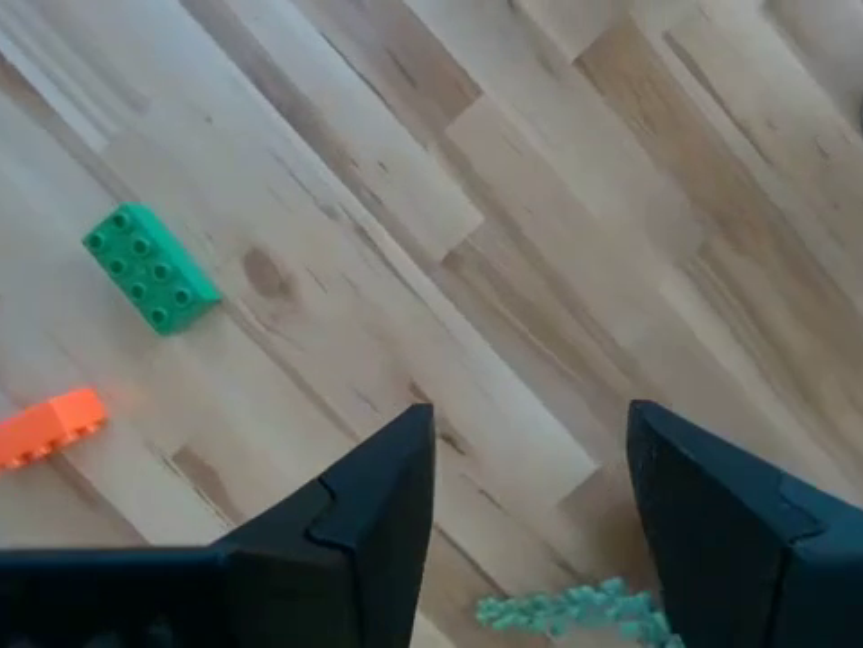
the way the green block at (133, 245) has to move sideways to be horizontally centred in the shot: right.
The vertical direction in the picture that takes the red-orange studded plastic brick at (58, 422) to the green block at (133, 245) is up.
